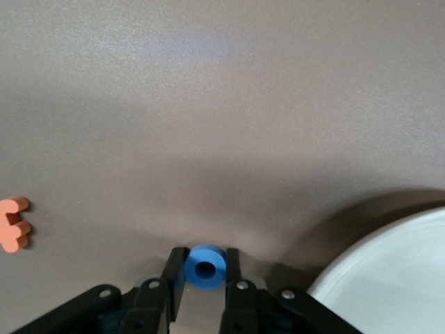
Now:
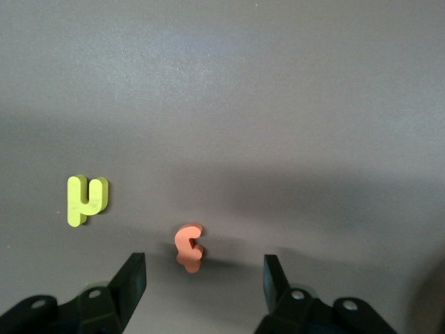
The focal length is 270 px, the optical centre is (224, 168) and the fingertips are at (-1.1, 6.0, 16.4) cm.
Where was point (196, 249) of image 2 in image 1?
[15, 226]
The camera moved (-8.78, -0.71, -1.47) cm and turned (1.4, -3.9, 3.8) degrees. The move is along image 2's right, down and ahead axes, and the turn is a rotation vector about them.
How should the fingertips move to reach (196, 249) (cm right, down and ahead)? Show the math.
Same point in image 1: (15, 226)
Lens distortion: small
Corrected for the turn = (15, 226) rotated by (-1.4, 3.9, -3.8) degrees = (46, 243)
Shift in x = 46 - 196 = -150 px
Pixels from centre = 46 - 224 = -178 px
Depth = (focal length * move right - pixels from centre * move ahead) / shift = (270 * (-8.78) - (-178) * (-1.47)) / (-150) = (-2370.6 - 261.66) / (-150) = -2632.26 / (-150) = 17.5 cm
Right of the camera = (x - centre x) * depth / focal length = (196 - 224) * 17.5 / 270 = -1.8 cm
Down from the camera = (y - centre y) * depth / focal length = (249 - 168) * 17.5 / 270 = 5.2 cm
Offset = (right, down, depth) - fingertips = (-1.8, 5.2, 17.5) - (-1.1, 6.0, 16.4) = (-0.7, -0.8, 1.1) cm
Between the fingers? maybe
